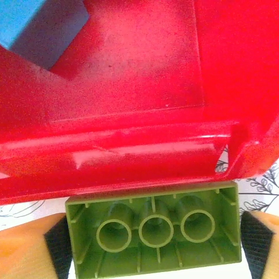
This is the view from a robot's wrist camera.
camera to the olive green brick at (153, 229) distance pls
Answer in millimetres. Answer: Roughly 89 millimetres.
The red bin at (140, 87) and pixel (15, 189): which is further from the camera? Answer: The red bin at (140, 87).
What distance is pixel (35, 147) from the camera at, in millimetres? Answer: Roughly 59 millimetres.
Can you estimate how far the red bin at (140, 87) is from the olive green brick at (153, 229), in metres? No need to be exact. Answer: Roughly 0.06 metres.
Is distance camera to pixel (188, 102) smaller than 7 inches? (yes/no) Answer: Yes.
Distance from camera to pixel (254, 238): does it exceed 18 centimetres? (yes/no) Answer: No.
